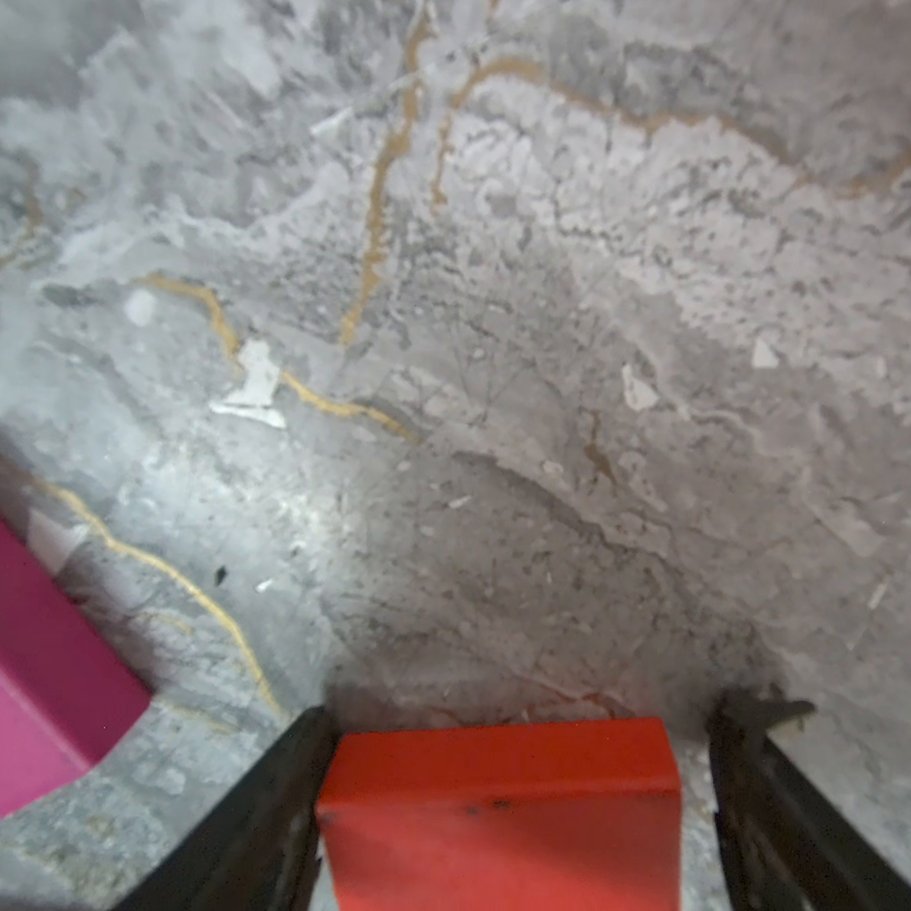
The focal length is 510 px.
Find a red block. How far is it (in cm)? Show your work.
Pixel: (494, 817)
Endpoints: (318, 814), (680, 814)
Size in pixels = 680 - 318 = 362 px
True size ≈ 5.8 cm
Depth = focal length · true size / size in pixels = 510 · 5.8 / 362 = 8.2 cm
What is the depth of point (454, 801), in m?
0.08
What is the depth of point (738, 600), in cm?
8.9
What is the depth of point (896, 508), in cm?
8.4
